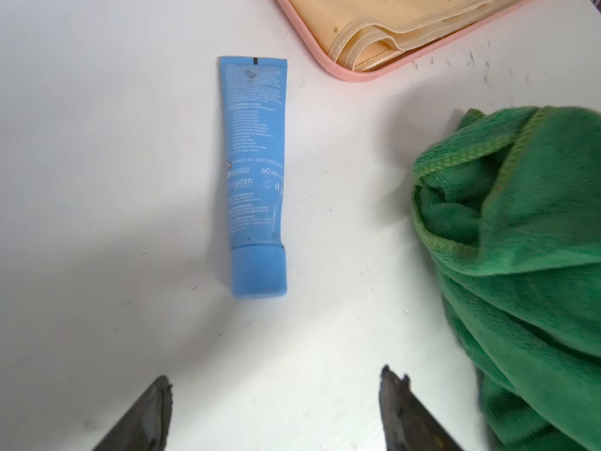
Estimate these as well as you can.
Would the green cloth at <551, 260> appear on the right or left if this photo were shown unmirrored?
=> Right.
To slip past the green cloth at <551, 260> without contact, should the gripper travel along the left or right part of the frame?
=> Left.
